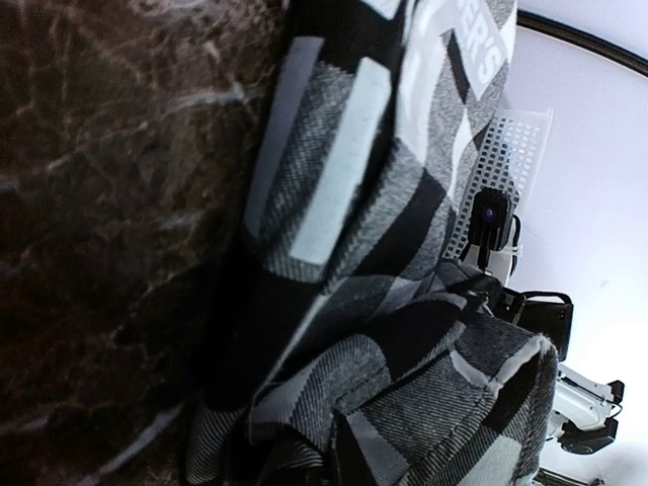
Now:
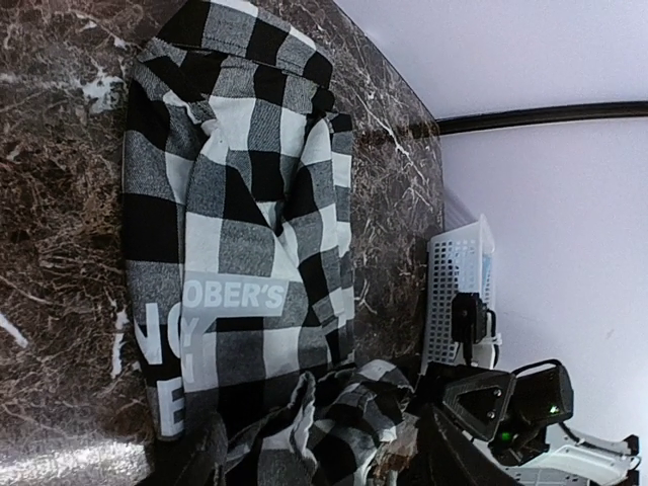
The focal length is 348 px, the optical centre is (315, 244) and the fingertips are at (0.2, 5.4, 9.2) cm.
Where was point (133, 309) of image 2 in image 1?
out of view
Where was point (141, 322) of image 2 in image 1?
out of view
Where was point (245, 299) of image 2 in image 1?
[472, 36]
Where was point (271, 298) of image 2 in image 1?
[486, 64]
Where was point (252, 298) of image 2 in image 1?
[476, 43]
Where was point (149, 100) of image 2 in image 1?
out of view
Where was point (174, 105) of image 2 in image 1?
out of view
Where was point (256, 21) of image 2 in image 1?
out of view
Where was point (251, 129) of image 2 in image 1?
out of view
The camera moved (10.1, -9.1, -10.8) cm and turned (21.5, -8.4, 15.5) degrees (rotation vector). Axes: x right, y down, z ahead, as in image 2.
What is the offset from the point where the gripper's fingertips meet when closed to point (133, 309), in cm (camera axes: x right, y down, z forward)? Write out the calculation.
In image 1: out of view, so can't triangulate
Estimated depth ≈ 16.7 cm
Right of the camera ≈ -9.8 cm
Down from the camera ≈ 3.5 cm
From the fingertips = (right, down, depth) - fingertips = (-9.8, 3.5, 16.7) - (0.2, 5.4, 9.2) = (-10.0, -1.9, 7.5) cm
If I closed now, would that point be between the fingertips? no
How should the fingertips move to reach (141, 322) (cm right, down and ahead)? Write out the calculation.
In image 1: out of view, so can't triangulate
Estimated depth ≈ 16.7 cm
Right of the camera ≈ -9.3 cm
Down from the camera ≈ 4.2 cm
From the fingertips = (right, down, depth) - fingertips = (-9.3, 4.2, 16.7) - (0.2, 5.4, 9.2) = (-9.5, -1.2, 7.5) cm
If I closed now, would that point be between the fingertips? no
